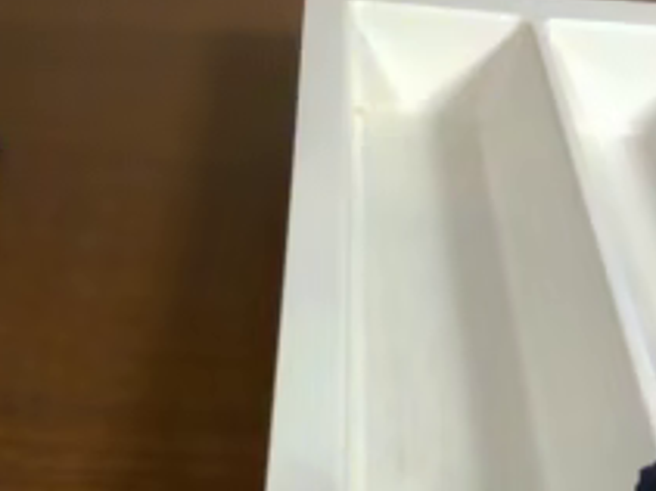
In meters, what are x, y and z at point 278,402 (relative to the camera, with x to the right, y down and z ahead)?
(-0.013, 0.037, 0.246)

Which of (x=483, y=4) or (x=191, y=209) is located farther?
(x=483, y=4)

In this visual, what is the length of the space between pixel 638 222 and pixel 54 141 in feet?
0.751

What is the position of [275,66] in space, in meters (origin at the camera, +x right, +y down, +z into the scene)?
(-0.025, -0.082, 0.463)

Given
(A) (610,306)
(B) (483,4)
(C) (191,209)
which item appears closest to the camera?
(A) (610,306)

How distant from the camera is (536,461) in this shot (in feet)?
1.032

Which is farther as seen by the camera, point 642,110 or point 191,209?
point 642,110

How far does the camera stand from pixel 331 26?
391 millimetres

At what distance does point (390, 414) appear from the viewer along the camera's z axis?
12.64 inches

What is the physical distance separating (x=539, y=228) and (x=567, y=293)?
3.7cm

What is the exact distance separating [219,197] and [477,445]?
0.440 feet

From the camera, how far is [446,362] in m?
0.341

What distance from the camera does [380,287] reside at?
0.362m

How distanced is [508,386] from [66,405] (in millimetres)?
138

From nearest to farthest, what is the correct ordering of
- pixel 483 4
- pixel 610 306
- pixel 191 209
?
pixel 610 306 < pixel 191 209 < pixel 483 4

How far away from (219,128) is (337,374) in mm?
189

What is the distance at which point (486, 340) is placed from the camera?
0.351 metres

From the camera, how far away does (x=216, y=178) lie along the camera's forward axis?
396 mm

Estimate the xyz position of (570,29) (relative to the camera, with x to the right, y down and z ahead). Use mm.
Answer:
(94, -87, 417)

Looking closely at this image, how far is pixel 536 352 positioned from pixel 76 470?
14.8 centimetres

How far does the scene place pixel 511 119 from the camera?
409 millimetres

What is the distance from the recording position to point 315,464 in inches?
9.21

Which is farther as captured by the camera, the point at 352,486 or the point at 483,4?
the point at 483,4
